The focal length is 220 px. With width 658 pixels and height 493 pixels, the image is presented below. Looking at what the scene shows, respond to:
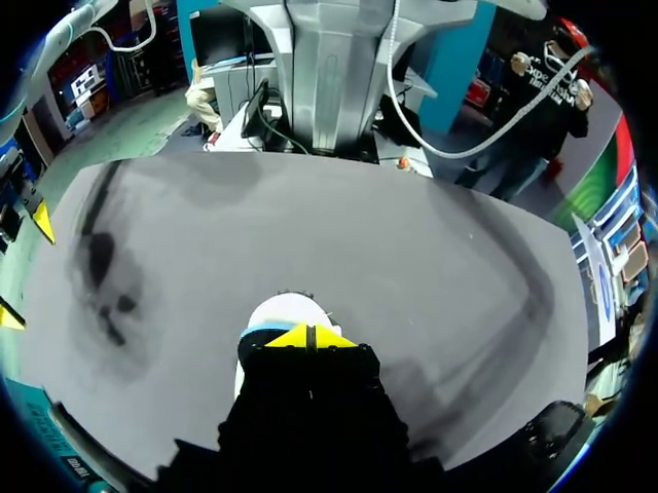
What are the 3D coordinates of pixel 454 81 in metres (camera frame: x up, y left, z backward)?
(1.535, -1.243, -1.296)

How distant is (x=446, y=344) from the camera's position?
21.7 centimetres

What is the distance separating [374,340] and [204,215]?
277 mm

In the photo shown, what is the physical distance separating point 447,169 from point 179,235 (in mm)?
1890

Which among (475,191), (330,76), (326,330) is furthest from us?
(330,76)

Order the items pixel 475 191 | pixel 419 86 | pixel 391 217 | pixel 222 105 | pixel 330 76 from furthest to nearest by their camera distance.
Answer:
pixel 222 105, pixel 419 86, pixel 330 76, pixel 475 191, pixel 391 217

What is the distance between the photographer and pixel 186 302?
0.218 meters

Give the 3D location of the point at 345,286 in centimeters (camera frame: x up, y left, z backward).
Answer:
(-4.6, -2.8, -24.8)

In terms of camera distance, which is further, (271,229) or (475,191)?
(475,191)

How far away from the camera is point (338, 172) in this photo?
33.9 cm

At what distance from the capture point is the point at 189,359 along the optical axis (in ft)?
0.609

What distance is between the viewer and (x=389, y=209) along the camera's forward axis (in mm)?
310

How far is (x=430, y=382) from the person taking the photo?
0.637ft

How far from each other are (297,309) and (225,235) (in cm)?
18.5

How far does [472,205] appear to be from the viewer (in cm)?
34.0

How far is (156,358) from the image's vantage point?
0.177m

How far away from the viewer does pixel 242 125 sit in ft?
2.418

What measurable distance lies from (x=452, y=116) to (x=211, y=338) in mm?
2509

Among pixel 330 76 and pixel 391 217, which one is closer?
pixel 391 217

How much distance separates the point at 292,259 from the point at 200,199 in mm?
175

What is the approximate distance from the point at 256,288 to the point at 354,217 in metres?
0.159

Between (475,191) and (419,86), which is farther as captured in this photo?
(419,86)

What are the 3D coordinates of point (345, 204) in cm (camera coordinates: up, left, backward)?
(5.9, -3.5, -30.6)
